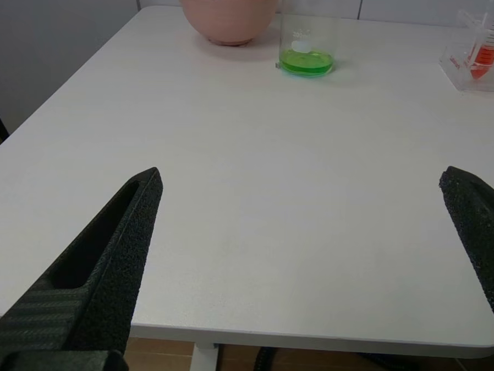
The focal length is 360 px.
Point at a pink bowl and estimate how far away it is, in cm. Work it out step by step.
Location: (229, 17)
Opposite edges: (187, 19), (272, 19)
Span in pixels = 272 - 187 = 85 px
Real span ≈ 11.8 cm
Distance from the camera = focal length · real span / span in pixels = 360 · 11.8 / 85 = 50.0 cm
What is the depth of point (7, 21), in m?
0.71
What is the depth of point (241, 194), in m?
0.30
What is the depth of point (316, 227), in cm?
27.8
